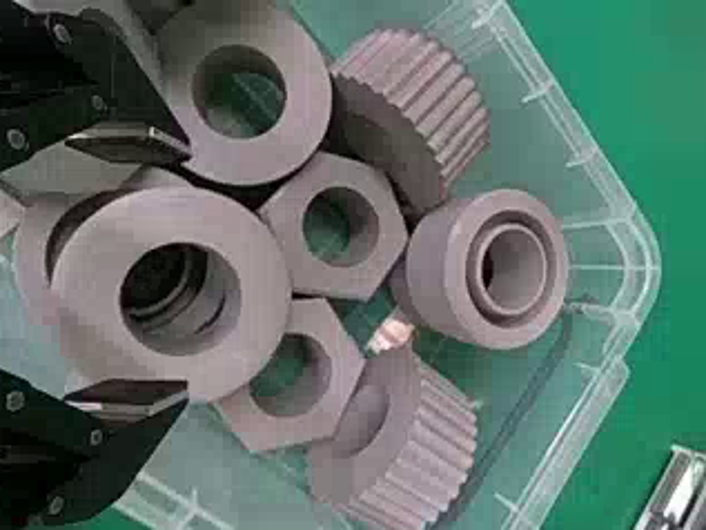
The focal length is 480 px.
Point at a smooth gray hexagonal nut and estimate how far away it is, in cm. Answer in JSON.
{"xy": [295, 417], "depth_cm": 28.5}
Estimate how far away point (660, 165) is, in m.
0.528
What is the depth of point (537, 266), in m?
0.313
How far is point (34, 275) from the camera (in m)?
0.224
